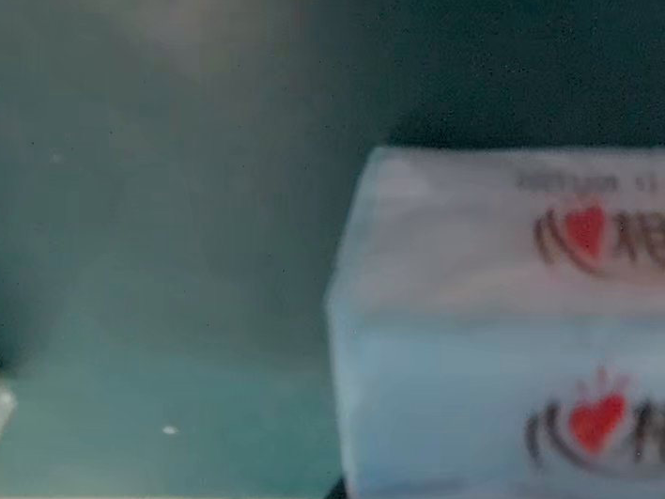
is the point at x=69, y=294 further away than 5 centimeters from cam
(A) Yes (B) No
(A) Yes

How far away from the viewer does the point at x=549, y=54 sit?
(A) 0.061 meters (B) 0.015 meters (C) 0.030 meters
(A) 0.061 meters

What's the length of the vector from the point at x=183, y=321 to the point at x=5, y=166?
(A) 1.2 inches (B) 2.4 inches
(A) 1.2 inches

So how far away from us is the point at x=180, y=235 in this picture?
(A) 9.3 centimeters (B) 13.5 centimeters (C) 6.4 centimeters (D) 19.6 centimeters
(A) 9.3 centimeters

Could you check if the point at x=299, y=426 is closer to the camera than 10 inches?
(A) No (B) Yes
(B) Yes

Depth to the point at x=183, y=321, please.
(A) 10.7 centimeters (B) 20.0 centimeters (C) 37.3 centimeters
(A) 10.7 centimeters

